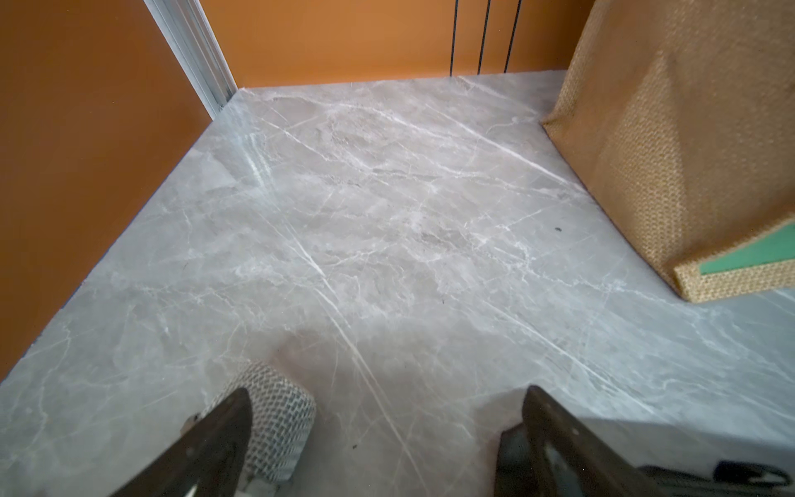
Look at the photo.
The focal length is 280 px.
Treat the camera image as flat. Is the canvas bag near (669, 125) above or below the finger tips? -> above
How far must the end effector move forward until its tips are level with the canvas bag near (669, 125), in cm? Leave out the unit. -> 10.9
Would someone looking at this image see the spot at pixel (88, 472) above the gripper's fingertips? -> no
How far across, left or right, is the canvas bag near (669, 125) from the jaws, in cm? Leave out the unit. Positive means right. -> +16.1
